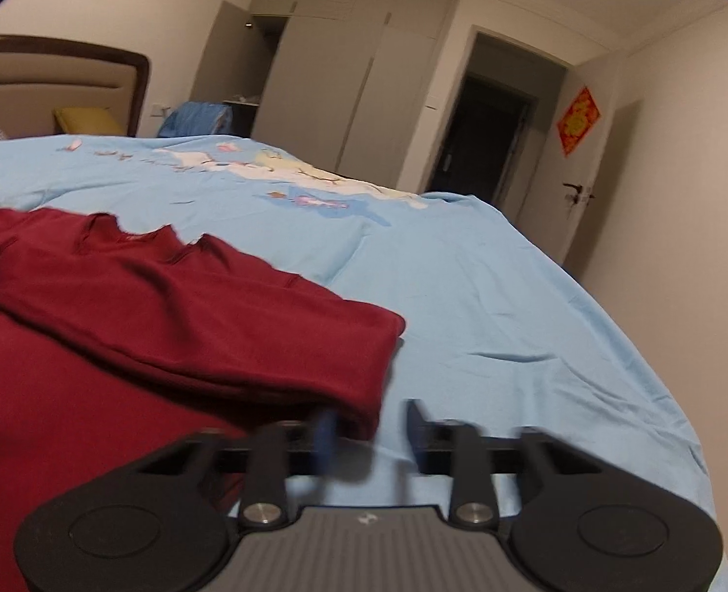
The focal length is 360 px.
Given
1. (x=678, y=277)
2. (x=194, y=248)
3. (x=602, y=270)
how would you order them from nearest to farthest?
(x=194, y=248), (x=678, y=277), (x=602, y=270)

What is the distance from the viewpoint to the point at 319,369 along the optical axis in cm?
19.6

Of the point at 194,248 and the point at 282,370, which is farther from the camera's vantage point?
the point at 194,248

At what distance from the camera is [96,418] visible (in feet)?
0.427

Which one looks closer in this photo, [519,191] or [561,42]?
[561,42]

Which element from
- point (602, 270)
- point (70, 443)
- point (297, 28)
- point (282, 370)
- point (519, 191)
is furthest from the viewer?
point (519, 191)

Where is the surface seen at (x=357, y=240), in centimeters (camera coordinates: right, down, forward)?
(-1.0, -8.4, 54.4)

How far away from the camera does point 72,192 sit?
0.438 m

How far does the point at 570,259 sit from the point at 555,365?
237.6 centimetres

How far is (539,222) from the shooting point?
7.343ft

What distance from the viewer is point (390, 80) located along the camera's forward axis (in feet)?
7.975

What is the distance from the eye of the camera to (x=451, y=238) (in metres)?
0.720

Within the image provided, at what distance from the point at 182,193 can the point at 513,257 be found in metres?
0.644

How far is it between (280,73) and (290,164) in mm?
1683

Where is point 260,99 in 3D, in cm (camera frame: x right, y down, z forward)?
(-87.9, -168.6, 268.4)

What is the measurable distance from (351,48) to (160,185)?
8.220 feet

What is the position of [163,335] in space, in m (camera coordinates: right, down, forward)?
(-0.120, 0.022, 0.193)

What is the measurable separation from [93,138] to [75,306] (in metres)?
1.108

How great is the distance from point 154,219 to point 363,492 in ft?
1.424

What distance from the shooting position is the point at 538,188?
233.8 centimetres

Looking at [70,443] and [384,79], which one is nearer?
[70,443]

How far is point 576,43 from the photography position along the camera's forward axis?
1.993m

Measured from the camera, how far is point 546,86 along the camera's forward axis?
299.1 cm
